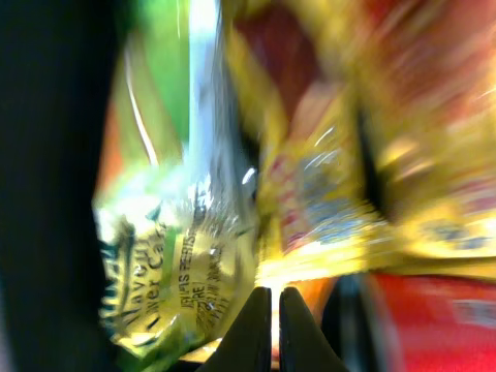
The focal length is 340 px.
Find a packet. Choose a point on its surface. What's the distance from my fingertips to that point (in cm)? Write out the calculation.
Where the fingertips would meet: at (269, 304), depth: about 9.5 cm
Packet: at (178, 222), depth: about 9.8 cm
Forward = object depth - fingertip depth = 9.8 - 9.5 = 0.3 cm
Right of the fingertips: about -2.7 cm
Down from the fingertips: about -2.3 cm
Straight-line distance = sqrt(forward^2 + right^2 + down^2) = sqrt(0.3^2 + (-2.7)^2 + (-2.3)^2) = 3.6 cm
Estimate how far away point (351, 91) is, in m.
0.106
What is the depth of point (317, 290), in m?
0.114
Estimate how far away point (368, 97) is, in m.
0.107
